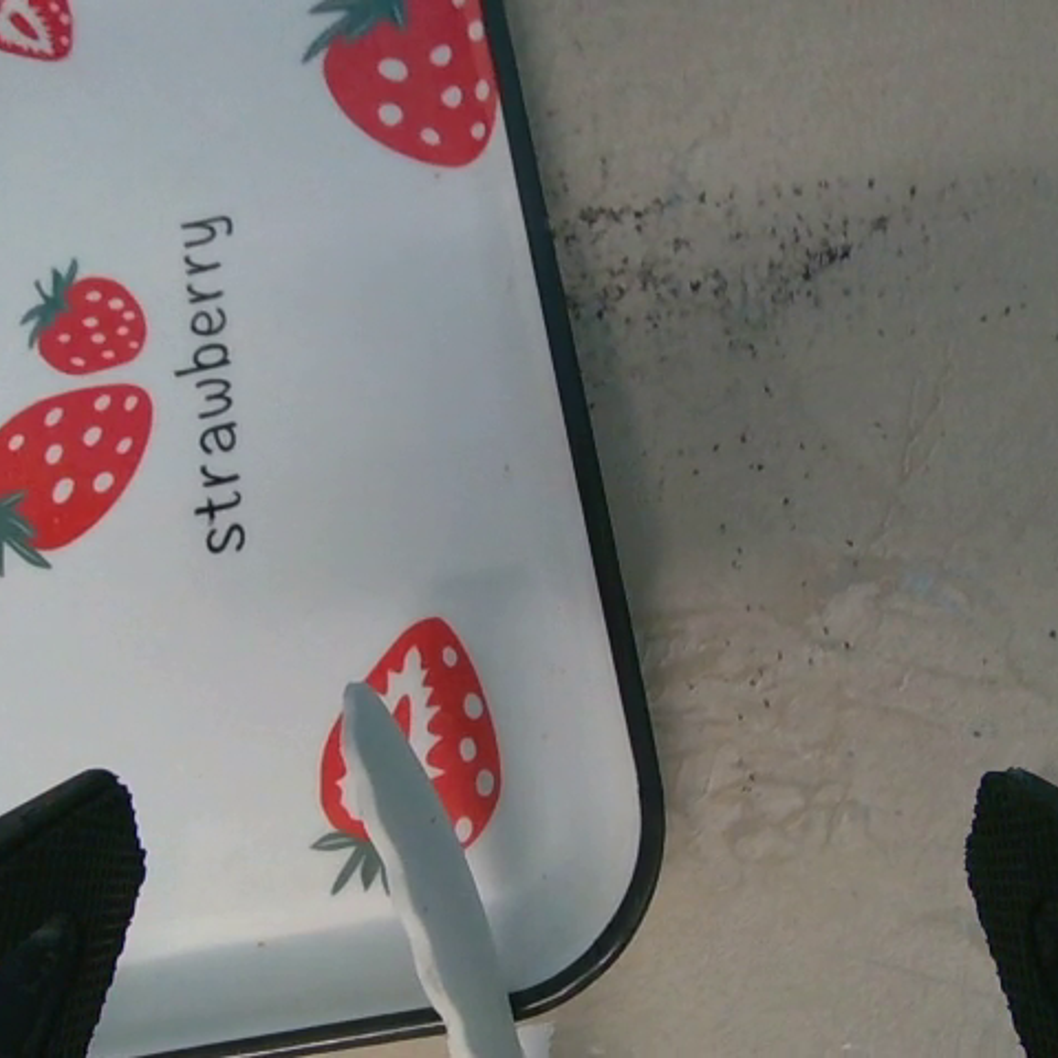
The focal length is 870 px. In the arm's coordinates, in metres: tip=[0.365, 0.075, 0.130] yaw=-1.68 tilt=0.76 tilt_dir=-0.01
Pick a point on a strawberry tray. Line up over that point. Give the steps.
Strawberry tray: at (214, 439)
Where the gripper would land: (606, 790)
Offset right in the image ≈ -0.109 m
Offset up in the image ≈ 0.096 m
Image right, in the arm's axes = (cos(yaw), sin(yaw)) = (cos(-1.68), sin(-1.68)) = (-0.109, -0.994)
Image up, in the arm's axes = (-sin(yaw), cos(yaw)) = (0.994, -0.109)
Move = offset right × image right + offset up × image up = -0.109 × (-0.109, -0.994) + 0.096 × (0.994, -0.109) = (0.107, 0.098) m
New position = tip + move = (0.365, 0.075) + (0.107, 0.098) = (0.472, 0.173) m
Length of the move = √(0.107² + 0.098²) = 0.145 m
Lined up before the move (within 0.02 m)? 0.145 ≥ 0.02, so no
